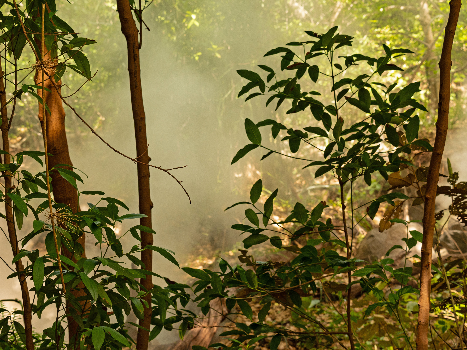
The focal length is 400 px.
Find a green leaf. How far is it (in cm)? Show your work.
Location: (163, 253)
Edges: (146, 246), (179, 265)
Size in pixels = √((179 - 146)² + (265 - 246)²) = 38 px
Actual size ≈ 7.9 cm
Depth = focal length · actual size / size in pixels = 400 · 7.9 / 38 = 83.2 cm
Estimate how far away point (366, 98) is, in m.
0.94
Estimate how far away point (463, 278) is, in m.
1.00
